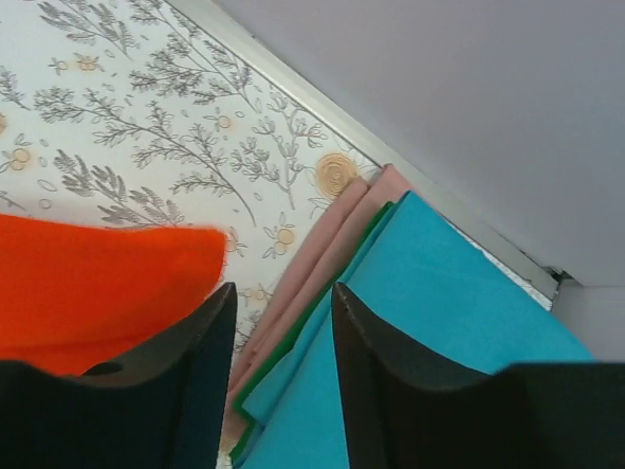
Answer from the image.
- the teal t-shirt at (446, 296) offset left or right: Right: 102 millimeters.
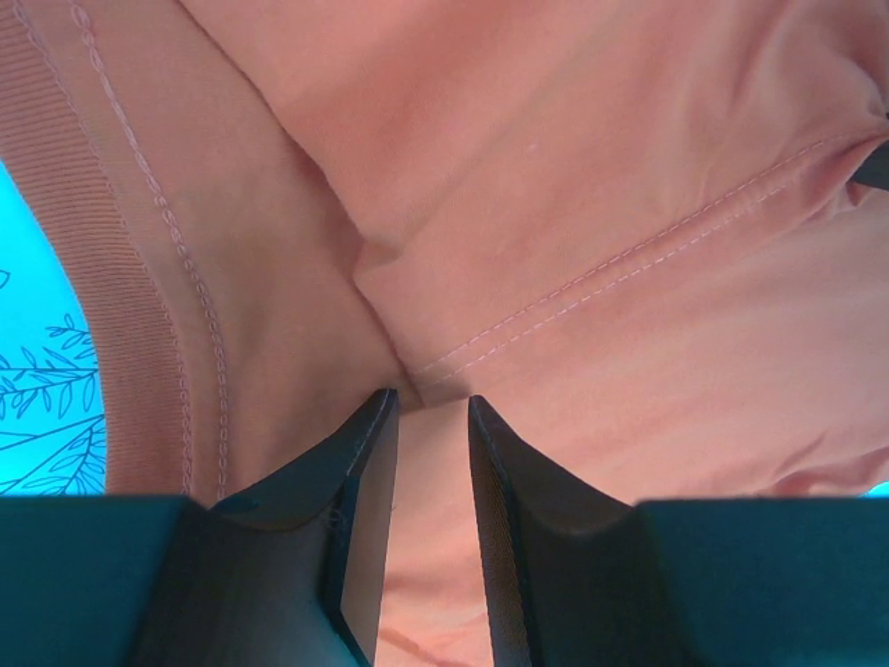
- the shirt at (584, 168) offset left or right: Right: 38 millimeters.
